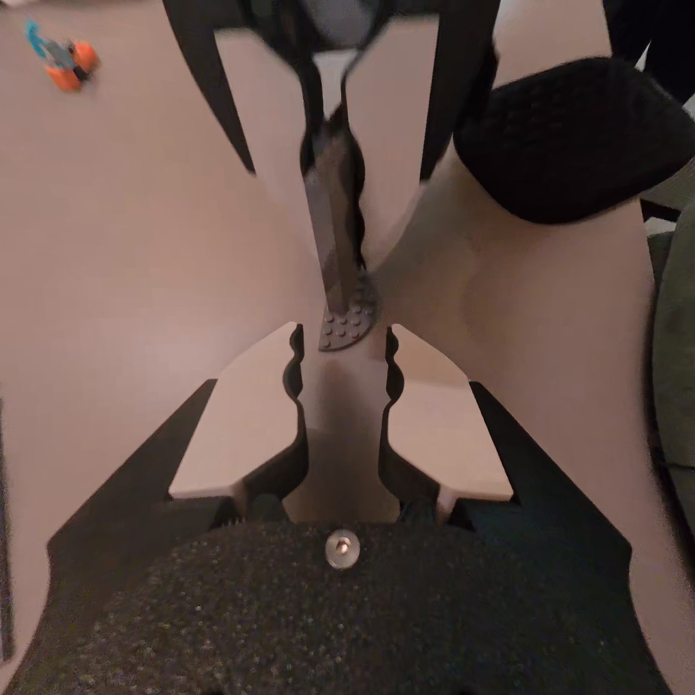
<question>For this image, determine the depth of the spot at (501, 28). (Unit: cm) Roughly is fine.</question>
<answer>29</answer>
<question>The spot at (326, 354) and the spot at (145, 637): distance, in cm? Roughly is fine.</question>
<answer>14</answer>
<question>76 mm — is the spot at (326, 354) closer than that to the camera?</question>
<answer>No.</answer>
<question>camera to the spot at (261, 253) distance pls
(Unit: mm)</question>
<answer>194</answer>
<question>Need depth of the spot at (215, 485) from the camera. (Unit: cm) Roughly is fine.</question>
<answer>6</answer>
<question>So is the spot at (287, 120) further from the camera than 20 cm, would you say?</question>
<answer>No.</answer>
